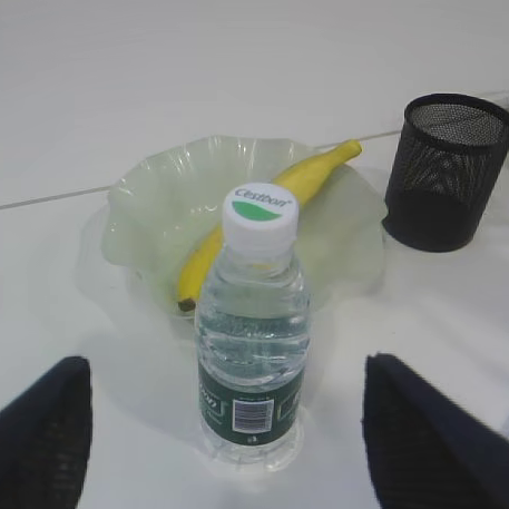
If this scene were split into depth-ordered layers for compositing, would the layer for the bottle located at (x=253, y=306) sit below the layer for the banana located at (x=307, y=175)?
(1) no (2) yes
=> 1
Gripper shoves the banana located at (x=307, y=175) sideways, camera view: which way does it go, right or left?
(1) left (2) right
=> 2
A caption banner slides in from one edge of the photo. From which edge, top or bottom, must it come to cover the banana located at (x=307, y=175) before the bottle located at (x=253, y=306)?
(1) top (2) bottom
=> 1
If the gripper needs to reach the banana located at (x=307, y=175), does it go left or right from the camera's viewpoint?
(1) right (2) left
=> 1
